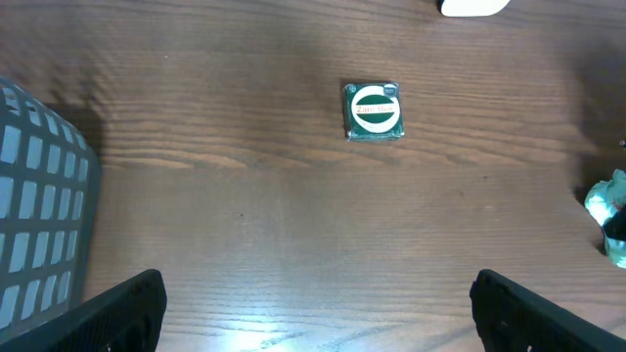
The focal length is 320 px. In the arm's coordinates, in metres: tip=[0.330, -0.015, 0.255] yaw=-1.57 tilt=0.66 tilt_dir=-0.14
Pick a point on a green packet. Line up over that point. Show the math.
Green packet: at (373, 111)
Spot straight below the gripper: (288, 252)
Error right in the picture ≈ 0.091 m
Error up in the picture ≈ 0.157 m
Picture right, in the arm's axes = (cos(yaw), sin(yaw)) = (cos(-1.57), sin(-1.57)) = (0.001, -1.000)
Picture up, in the arm's axes = (-sin(yaw), cos(yaw)) = (1.000, 0.001)
Move = error right · picture right + error up · picture up = 0.091 · (0.001, -1.000) + 0.157 · (1.000, 0.001) = (0.157, -0.091) m
Goal = tip + move = (0.330, -0.015) + (0.157, -0.091) = (0.487, -0.106) m
Distance to move = √(0.157² + (-0.091)²) = 0.181 m
Lined up to begin with (within 0.02 m)? 0.181 ≥ 0.02, so no
